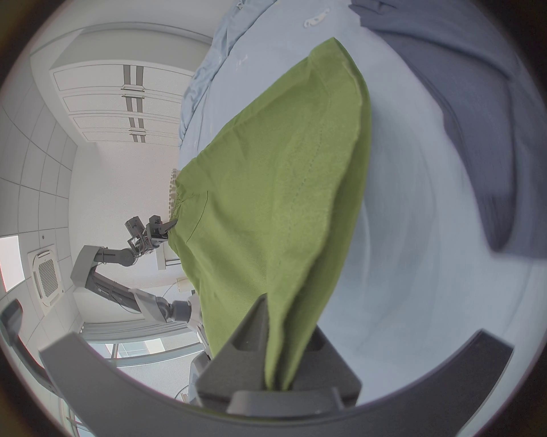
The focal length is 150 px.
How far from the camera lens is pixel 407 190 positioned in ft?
0.24

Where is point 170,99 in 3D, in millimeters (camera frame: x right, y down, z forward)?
(-992, -1160, 995)

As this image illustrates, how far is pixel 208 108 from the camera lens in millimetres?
434

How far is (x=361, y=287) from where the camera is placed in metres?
0.10

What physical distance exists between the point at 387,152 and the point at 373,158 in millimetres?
11

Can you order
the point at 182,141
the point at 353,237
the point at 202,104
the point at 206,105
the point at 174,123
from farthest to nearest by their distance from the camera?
the point at 174,123
the point at 182,141
the point at 202,104
the point at 206,105
the point at 353,237

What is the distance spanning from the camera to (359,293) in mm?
96

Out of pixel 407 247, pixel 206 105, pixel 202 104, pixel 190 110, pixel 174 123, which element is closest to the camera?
pixel 407 247

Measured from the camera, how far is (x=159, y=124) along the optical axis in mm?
1312

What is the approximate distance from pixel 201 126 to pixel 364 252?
26.03 inches

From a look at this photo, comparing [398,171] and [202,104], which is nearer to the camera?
[398,171]

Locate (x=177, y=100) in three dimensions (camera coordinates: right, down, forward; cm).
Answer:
(-93.3, -115.7, 102.9)

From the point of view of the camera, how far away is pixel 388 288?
80 millimetres

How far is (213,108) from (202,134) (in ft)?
0.38

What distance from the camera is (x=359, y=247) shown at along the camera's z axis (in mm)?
98

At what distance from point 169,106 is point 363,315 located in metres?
1.94

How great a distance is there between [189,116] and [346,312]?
3.562 feet

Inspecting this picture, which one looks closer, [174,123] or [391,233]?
[391,233]

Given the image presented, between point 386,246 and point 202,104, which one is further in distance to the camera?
point 202,104

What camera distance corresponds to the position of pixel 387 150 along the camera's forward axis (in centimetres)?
8.0

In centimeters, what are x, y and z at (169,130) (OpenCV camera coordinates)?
(-132.6, -114.8, 147.9)

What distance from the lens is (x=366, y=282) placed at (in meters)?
0.09

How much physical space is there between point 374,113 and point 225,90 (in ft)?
1.39
